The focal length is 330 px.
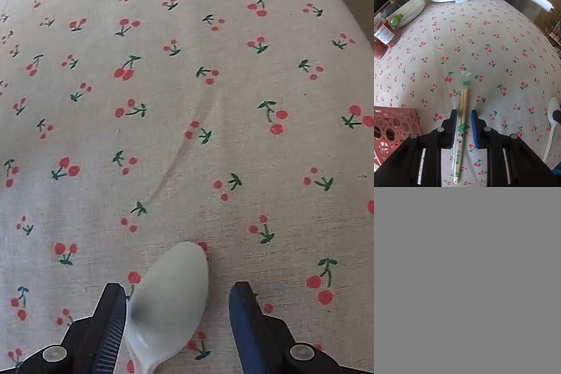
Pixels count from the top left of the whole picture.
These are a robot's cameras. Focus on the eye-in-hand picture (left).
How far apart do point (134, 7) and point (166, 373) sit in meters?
0.208

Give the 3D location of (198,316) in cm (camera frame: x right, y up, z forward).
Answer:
(0.5, -5.3, 12.6)

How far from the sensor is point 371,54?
0.145 m

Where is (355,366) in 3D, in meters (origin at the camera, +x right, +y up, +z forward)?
(0.071, -0.073, 0.108)

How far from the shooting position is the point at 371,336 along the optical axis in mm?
110

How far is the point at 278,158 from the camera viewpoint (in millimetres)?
141

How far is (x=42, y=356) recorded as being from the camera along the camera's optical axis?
72mm

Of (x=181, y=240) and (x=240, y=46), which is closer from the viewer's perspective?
(x=181, y=240)

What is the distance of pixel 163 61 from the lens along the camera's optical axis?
0.170 m

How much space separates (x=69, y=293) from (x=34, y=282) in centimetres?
2.3

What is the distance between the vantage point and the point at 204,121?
6.09 inches

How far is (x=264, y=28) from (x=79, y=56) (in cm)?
11.2

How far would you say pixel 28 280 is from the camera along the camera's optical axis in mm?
153

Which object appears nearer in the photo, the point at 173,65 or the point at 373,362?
the point at 373,362

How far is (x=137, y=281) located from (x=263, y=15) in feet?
0.514

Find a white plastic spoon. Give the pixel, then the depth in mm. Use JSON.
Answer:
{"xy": [172, 303], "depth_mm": 128}

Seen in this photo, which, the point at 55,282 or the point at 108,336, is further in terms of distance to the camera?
the point at 55,282

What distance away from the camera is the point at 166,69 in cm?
16.8
